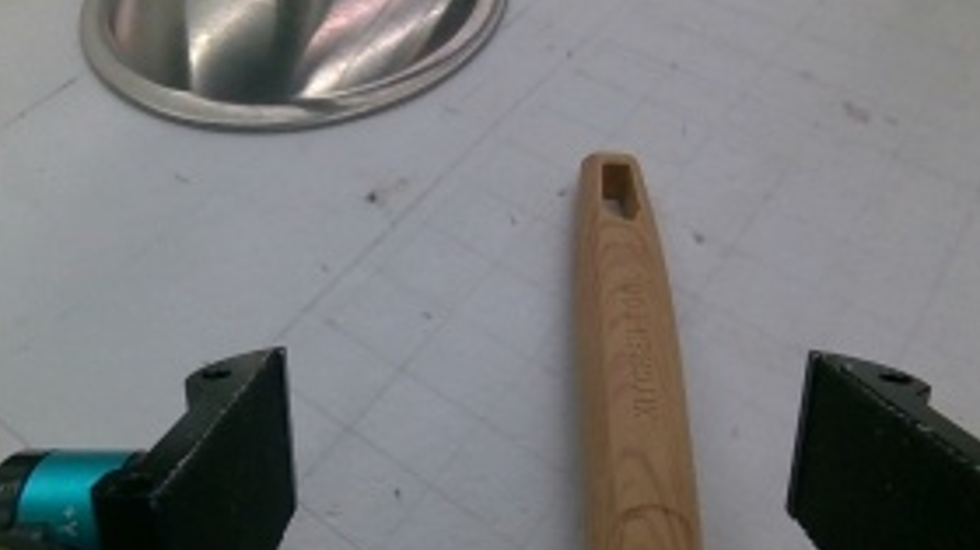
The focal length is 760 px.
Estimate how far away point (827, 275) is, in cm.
19.3
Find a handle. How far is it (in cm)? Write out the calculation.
Location: (635, 425)
Edges: (581, 393), (682, 385)
Size in the image = sqrt((682 - 581)^2 + (393 - 385)^2) = 101 px
Actual size: about 2.1 cm
Depth = focal length * actual size / size in the image = 760 * 2.1 / 101 = 15.8 cm
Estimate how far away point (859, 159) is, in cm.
21.6
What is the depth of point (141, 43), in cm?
24.4
